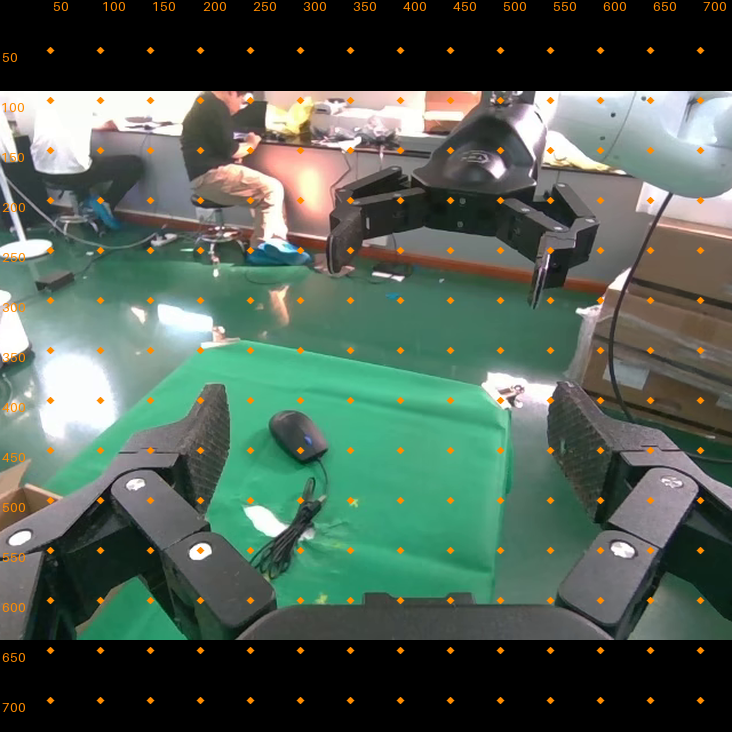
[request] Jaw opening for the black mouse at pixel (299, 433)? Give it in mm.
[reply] Close to 61 millimetres.
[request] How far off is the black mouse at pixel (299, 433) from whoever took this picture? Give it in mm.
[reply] The depth is 729 millimetres.
